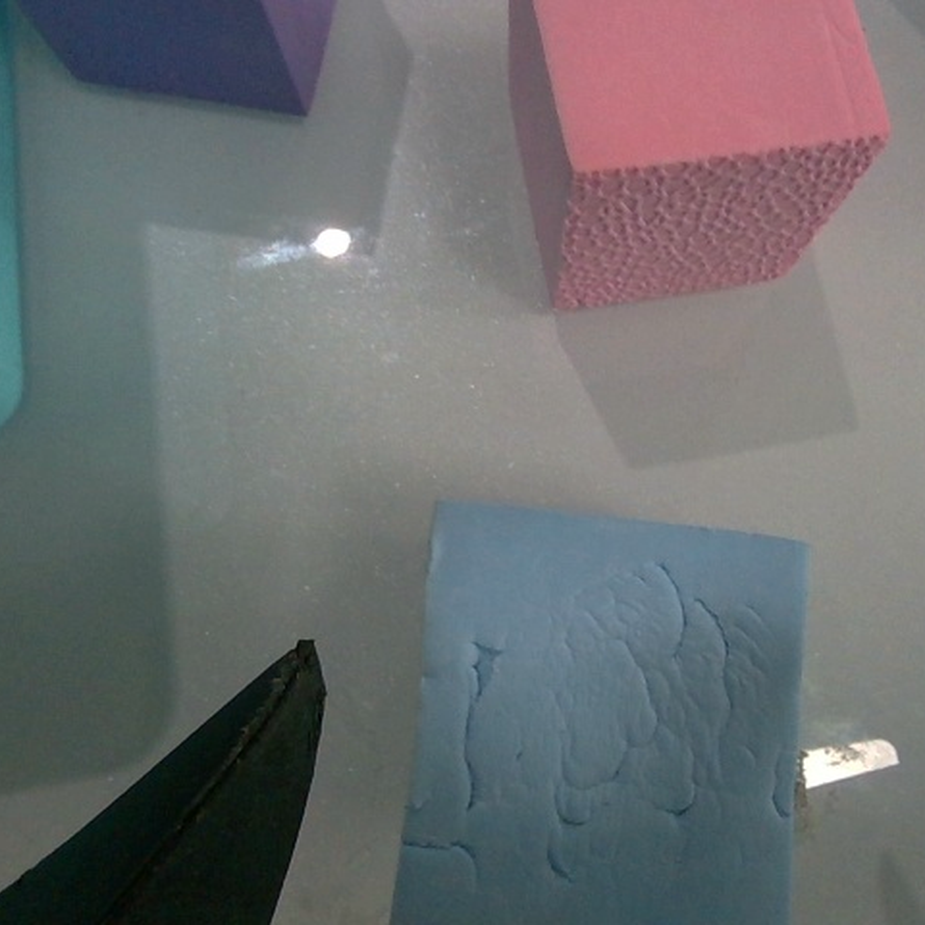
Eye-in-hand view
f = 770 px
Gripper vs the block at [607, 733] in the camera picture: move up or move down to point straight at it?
down
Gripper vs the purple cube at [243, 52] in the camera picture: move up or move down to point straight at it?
up
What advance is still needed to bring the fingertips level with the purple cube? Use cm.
12.4 cm
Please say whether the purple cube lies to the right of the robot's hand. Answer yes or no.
no
